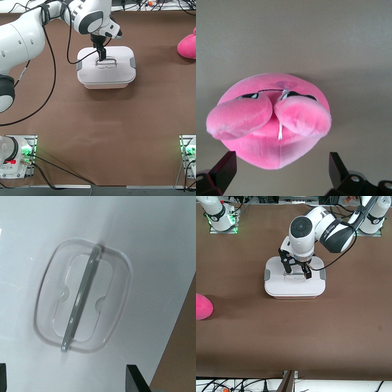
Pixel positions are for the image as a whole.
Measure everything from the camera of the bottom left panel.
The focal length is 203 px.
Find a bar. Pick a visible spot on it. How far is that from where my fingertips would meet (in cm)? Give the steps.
Where the fingertips would meet: at (66, 368), depth ~ 16.4 cm
Bar: at (81, 297), depth ~ 22.6 cm
Forward = object depth - fingertip depth = 22.6 - 16.4 = 6.2 cm
Right of the fingertips ~ 1.2 cm
Down from the fingertips ~ -5.6 cm
Distance = sqrt(forward**2 + right**2 + down**2) = sqrt(6.2**2 + 1.2**2 + (-5.6)**2) = 8.4 cm
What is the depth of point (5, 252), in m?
0.214
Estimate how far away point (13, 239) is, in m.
0.212
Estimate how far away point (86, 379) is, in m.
0.249
